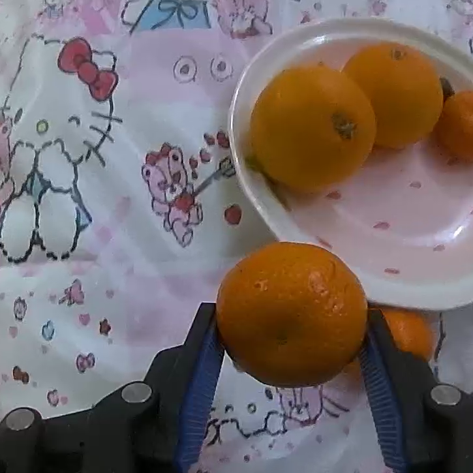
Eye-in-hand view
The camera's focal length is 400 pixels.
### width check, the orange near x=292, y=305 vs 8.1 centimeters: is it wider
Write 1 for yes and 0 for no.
0

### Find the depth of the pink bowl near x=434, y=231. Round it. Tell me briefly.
Estimated at 22 centimeters.

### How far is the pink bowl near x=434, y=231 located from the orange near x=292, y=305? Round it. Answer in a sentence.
They're about 15 centimeters apart.

